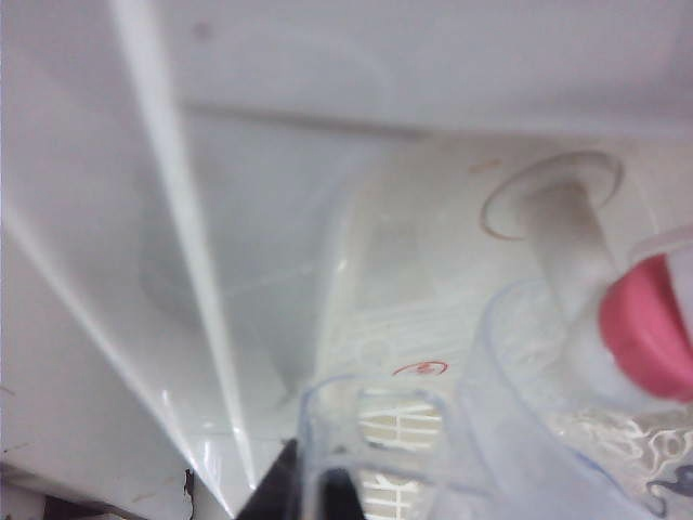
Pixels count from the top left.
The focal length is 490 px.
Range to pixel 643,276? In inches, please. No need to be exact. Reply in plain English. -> Relative to the camera, pixel 643,276 sits at a depth of 3 inches.
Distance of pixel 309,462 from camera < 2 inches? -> No.
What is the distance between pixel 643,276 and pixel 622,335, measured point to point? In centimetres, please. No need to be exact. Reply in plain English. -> Pixel 622,335 lies at a distance from pixel 643,276 of about 1 centimetre.
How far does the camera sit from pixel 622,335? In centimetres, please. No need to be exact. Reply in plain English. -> The z-distance from the camera to pixel 622,335 is 8 centimetres.
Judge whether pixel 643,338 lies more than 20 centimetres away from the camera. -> No.
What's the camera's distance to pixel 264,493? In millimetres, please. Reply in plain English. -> In camera coordinates, pixel 264,493 has a depth of 79 millimetres.
